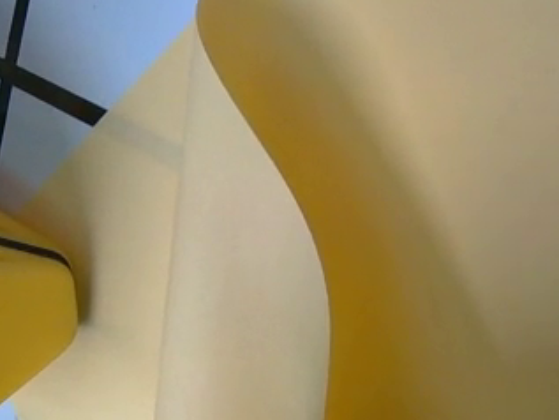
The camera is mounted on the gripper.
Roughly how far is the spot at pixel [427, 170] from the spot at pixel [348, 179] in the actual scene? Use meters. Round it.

0.01 m

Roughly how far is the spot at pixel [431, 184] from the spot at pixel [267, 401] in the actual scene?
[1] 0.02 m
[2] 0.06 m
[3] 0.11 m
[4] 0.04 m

4

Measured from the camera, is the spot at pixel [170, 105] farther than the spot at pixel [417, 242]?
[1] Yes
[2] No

1

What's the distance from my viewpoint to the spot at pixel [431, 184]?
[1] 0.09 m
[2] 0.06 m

1

